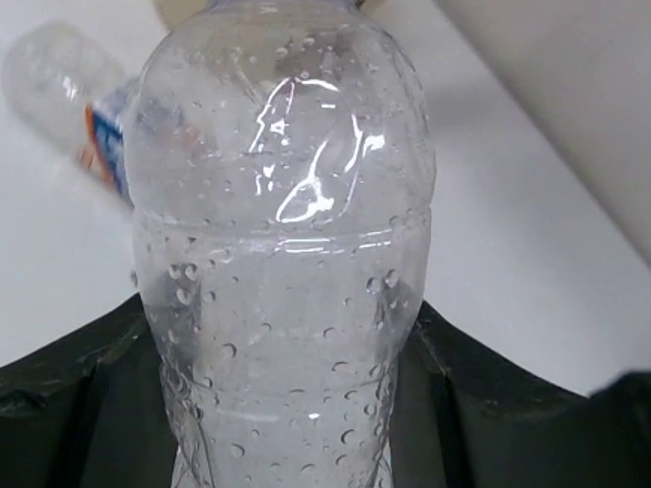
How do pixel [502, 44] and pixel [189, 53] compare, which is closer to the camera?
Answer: pixel [189, 53]
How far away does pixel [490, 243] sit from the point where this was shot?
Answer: 613 millimeters
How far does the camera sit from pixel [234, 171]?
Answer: 87 millimeters
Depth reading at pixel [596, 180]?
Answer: 748 millimeters
